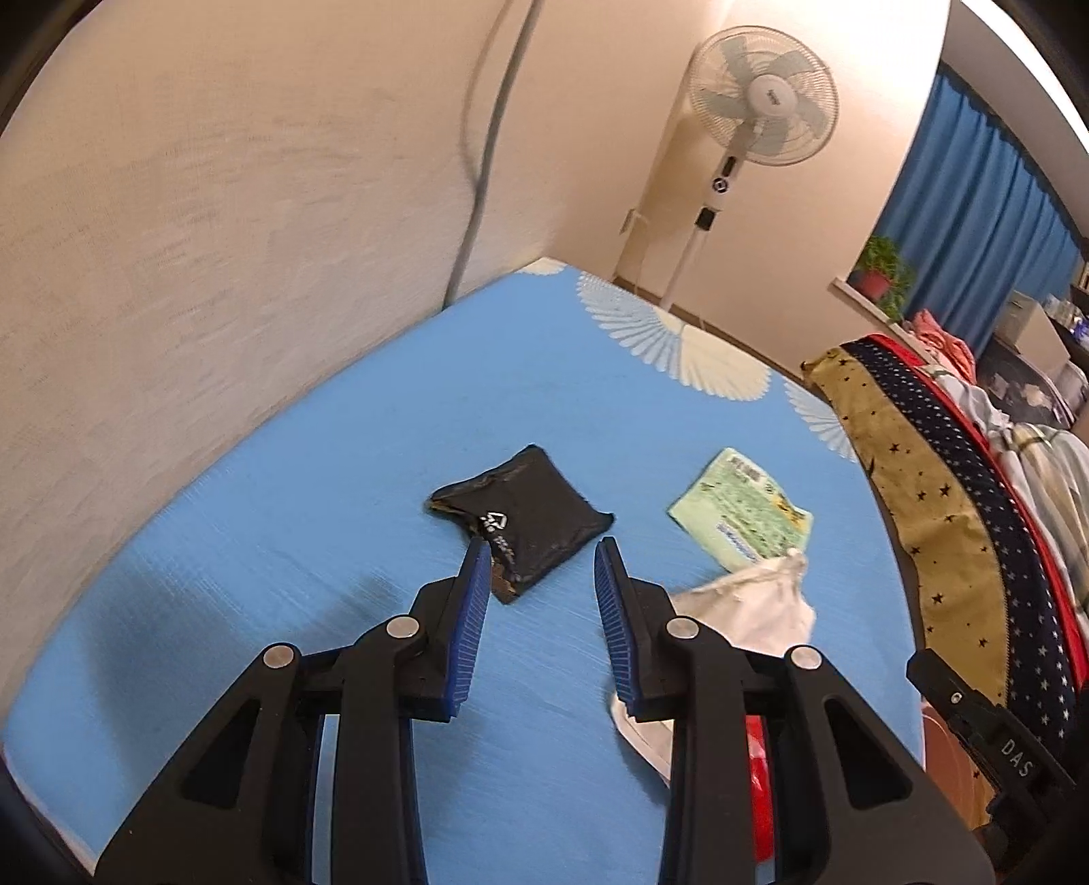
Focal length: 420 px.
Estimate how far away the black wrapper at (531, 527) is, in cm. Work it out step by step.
Actual size ≈ 6.2 cm
Opposite edges: (486, 470), (561, 565)
Size in pixels = √((561 − 486)² + (565 − 470)²) = 121 px
Distance = focal length × actual size ÷ size in pixels = 420 × 6.2 ÷ 121 = 21.5 cm
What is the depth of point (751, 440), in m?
0.35
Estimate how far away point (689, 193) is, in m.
1.19
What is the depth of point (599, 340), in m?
0.39
